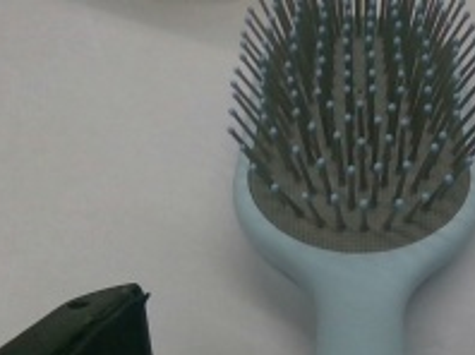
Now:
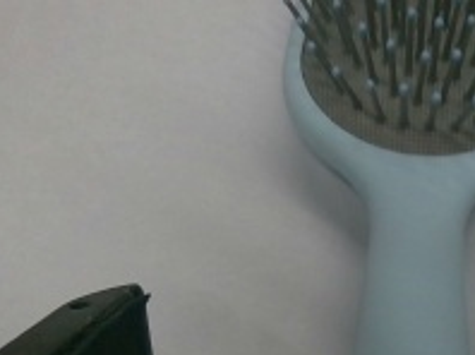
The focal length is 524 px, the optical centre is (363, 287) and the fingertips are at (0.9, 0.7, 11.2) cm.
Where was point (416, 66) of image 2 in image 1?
[347, 177]
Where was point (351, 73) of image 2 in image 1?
[292, 186]
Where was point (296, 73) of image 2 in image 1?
[244, 189]
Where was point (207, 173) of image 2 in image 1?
[166, 283]
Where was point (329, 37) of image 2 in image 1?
[272, 157]
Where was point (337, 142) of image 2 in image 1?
[283, 246]
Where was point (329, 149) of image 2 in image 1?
[277, 253]
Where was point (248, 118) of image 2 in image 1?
[203, 230]
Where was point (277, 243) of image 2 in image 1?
[232, 342]
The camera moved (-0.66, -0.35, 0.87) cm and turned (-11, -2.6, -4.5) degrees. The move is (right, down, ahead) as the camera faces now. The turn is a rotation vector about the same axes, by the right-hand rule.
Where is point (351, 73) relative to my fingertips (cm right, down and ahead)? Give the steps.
Match in image 1: (292, 186)
Lens distortion: small
Without the rotation = (292, 186) rotated by (11, 2.6, 4.5) degrees = (325, 72)
Parallax in x = 325 - 351 = -26 px
Pixels from centre = 325 - 363 = -38 px
Depth = (focal length * move right - pixels from centre * move ahead) / parallax = (524 * (-0.66) - (-38) * 0.87) / (-26) = (-345.84 - (-33.06)) / (-26) = -312.78 / (-26) = 12.0 cm
Right of the camera = (x - centre x) * depth / focal length = (351 - 363) * 12.0 / 524 = -0.3 cm
Down from the camera = (y - centre y) * depth / focal length = (73 - 287) * 12.0 / 524 = -4.9 cm
From the fingertips = (right, down, depth) - fingertips = (-0.3, -4.9, 12.0) - (0.9, 0.7, 11.2) = (-1.2, -5.6, 0.8) cm
Is that point where the fingertips would close? no
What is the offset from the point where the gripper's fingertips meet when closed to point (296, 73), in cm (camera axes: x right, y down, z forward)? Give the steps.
Match in image 1: (244, 189)
Lens distortion: small
Without the rotation = (244, 189) rotated by (11, 2.6, 4.5) degrees = (275, 72)
Parallax in x = 275 - 296 = -21 px
Pixels from centre = 275 - 363 = -88 px
Depth = (focal length * move right - pixels from centre * move ahead) / parallax = (524 * (-0.66) - (-88) * 0.87) / (-21) = (-345.84 - (-76.56)) / (-21) = -269.28 / (-21) = 12.8 cm
Right of the camera = (x - centre x) * depth / focal length = (296 - 363) * 12.8 / 524 = -1.6 cm
Down from the camera = (y - centre y) * depth / focal length = (73 - 287) * 12.8 / 524 = -5.2 cm
From the fingertips = (right, down, depth) - fingertips = (-1.6, -5.2, 12.8) - (0.9, 0.7, 11.2) = (-2.5, -5.9, 1.6) cm
Is that point where the fingertips would close? no
